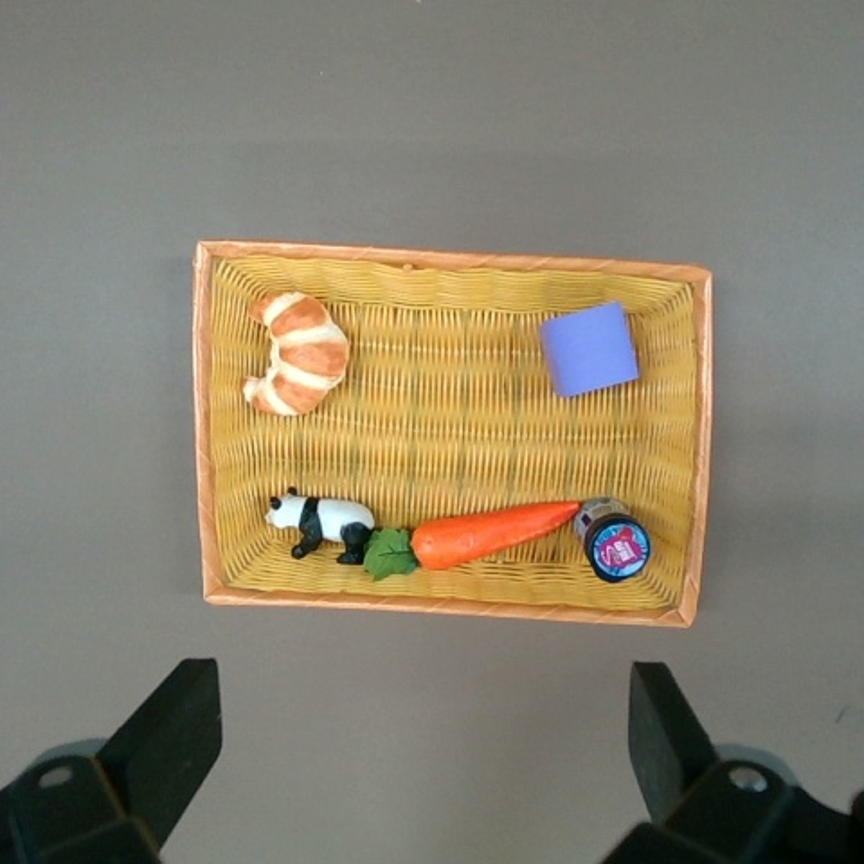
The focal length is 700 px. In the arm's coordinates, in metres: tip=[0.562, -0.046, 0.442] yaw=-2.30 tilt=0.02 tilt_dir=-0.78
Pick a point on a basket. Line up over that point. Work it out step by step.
Basket: at (445, 422)
Spot straight below the gripper: (457, 476)
Error right in the picture ~ -0.009 m
Error up in the picture ~ 0.047 m
Picture right, in the arm's axes = (cos(yaw), sin(yaw)) = (cos(-2.30), sin(-2.30)) = (-0.666, -0.746)
Picture up, in the arm's axes = (-sin(yaw), cos(yaw)) = (0.746, -0.666)
Move = error right * picture right + error up * picture up = -0.009 * (-0.666, -0.746) + 0.047 * (0.746, -0.666) = (0.041, -0.025) m
Target = tip + move = (0.562, -0.046) + (0.041, -0.025) = (0.603, -0.071) m
Distance to move = sqrt(0.041**2 + (-0.025)**2) = 0.048 m
Lined up already (within 0.02 m)? 0.048 >= 0.02, so no
